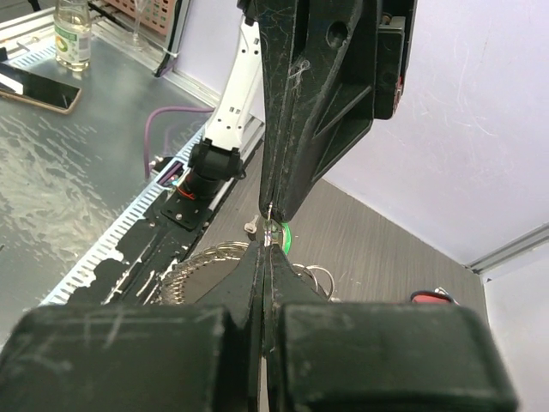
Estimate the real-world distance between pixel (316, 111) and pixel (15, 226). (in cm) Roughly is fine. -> 54
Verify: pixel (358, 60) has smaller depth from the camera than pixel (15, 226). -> Yes.
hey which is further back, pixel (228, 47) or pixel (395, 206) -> pixel (395, 206)
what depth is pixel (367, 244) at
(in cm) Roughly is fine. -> 80
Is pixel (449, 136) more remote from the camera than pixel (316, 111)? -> Yes.
